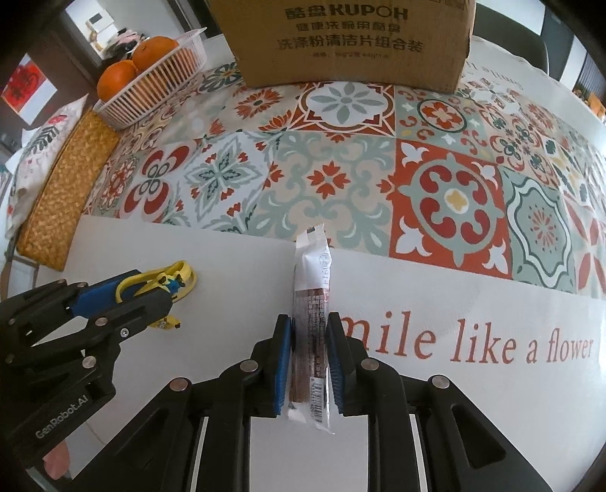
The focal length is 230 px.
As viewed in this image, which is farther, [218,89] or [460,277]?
[218,89]

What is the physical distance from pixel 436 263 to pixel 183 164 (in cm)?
22.9

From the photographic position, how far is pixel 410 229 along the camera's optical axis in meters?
0.13

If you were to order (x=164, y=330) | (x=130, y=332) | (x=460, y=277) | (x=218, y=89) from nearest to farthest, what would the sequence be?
(x=130, y=332), (x=460, y=277), (x=164, y=330), (x=218, y=89)

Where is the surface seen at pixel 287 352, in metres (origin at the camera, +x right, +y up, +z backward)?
(-0.008, -0.039, -0.094)

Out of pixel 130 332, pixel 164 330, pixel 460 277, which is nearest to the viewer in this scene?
pixel 130 332

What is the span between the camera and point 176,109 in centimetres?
24.1

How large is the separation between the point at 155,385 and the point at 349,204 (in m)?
0.19

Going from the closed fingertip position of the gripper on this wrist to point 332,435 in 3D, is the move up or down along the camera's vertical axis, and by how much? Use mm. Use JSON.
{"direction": "down", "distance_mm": 64}

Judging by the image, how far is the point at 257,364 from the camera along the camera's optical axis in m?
0.08

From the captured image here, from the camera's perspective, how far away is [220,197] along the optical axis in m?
0.17

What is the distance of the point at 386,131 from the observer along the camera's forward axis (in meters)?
0.16

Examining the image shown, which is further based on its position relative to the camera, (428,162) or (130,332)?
(428,162)

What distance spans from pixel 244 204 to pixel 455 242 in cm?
14.6

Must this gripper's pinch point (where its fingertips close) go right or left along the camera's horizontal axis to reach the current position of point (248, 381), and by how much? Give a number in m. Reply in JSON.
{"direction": "left", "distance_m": 0.021}

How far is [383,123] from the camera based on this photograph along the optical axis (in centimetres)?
16.3

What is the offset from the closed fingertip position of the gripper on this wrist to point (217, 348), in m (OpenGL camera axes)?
(-0.057, -0.019, -0.004)

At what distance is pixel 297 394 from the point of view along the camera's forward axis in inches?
4.21

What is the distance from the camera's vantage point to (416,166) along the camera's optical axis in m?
0.15

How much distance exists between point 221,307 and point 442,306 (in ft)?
0.45

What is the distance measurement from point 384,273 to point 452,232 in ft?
0.18

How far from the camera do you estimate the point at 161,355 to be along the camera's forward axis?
13.9 centimetres

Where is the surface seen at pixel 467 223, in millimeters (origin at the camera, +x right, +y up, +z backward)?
(107, 25, -127)

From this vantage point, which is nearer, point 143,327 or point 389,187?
point 143,327

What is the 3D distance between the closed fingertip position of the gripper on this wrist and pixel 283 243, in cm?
5.3

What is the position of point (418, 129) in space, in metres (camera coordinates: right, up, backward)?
(0.093, 0.110, -0.156)

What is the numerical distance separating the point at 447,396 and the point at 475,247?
0.11 meters
